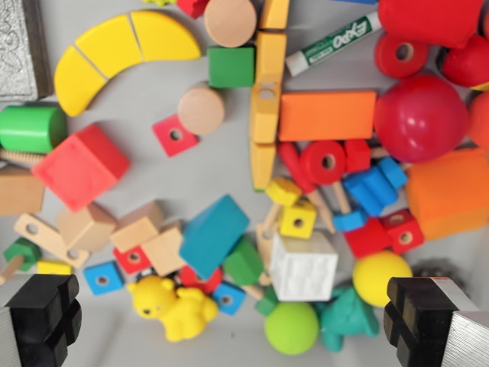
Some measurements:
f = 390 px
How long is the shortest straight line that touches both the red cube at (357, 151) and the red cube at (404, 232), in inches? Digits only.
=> 2.8
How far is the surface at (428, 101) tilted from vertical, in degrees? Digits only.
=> 61
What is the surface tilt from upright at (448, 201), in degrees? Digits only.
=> 59
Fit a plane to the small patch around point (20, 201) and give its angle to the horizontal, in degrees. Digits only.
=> 37
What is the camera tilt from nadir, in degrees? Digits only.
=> 19
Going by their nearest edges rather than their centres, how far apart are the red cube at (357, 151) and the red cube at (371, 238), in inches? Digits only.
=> 2.3
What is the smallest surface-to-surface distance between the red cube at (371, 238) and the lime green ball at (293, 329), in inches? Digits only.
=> 3.0
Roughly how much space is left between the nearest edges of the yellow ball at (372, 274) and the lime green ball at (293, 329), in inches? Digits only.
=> 2.0
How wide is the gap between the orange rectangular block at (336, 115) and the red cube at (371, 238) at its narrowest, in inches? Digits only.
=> 3.4
